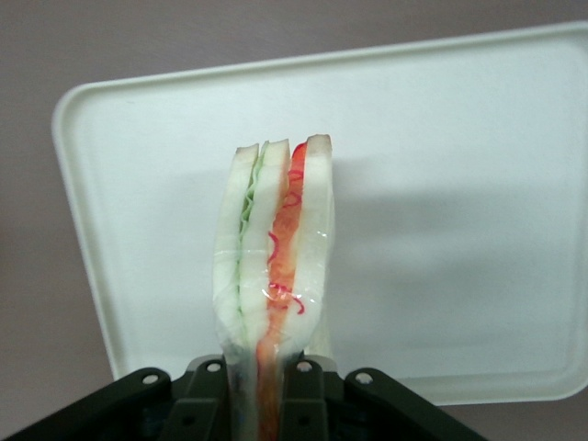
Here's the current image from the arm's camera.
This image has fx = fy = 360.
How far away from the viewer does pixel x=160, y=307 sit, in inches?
approximately 11 inches

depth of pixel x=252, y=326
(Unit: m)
approximately 0.13 meters

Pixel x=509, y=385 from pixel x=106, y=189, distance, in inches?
approximately 14 inches

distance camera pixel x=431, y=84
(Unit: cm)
approximately 24 centimeters

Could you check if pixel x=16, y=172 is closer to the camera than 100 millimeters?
no

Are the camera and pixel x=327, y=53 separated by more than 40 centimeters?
no

